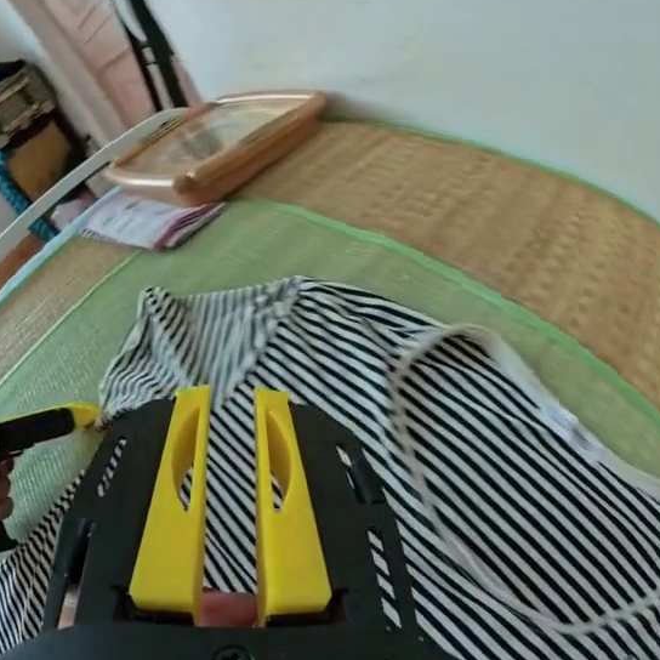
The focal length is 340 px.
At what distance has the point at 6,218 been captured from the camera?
187.9 cm

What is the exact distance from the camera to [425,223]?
431mm

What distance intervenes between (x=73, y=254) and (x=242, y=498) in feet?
2.266

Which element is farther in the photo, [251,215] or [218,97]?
[218,97]

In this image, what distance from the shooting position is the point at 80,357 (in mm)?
407

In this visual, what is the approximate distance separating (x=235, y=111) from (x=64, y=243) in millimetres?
538

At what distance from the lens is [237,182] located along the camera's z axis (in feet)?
1.856

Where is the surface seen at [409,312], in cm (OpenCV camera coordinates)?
(7.8, -1.8, 33.7)

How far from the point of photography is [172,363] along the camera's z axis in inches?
13.79

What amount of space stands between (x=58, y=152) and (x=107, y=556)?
102.42 inches

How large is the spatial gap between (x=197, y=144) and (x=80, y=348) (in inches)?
20.82

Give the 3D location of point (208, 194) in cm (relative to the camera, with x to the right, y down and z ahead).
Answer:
(-19.2, -23.6, 53.7)

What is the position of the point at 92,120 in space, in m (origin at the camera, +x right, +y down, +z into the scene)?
(-1.198, -1.263, 1.436)

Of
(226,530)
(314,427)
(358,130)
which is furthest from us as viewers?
(358,130)

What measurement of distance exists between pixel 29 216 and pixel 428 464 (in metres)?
1.020

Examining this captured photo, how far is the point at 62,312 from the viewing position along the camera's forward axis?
48.9 cm

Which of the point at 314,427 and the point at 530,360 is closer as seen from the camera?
the point at 314,427

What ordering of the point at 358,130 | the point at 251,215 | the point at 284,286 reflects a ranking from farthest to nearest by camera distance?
1. the point at 358,130
2. the point at 251,215
3. the point at 284,286

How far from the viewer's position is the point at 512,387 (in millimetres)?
282

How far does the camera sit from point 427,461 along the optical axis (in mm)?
256

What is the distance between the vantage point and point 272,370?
32.7 centimetres

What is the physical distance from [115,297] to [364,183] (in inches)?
16.76
